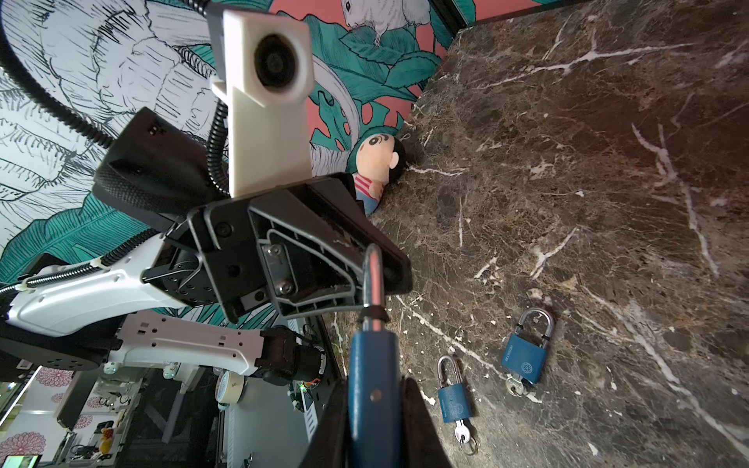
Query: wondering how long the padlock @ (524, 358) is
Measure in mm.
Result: roughly 73 millimeters
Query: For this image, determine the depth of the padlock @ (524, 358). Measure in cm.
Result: roughly 28.0 centimeters
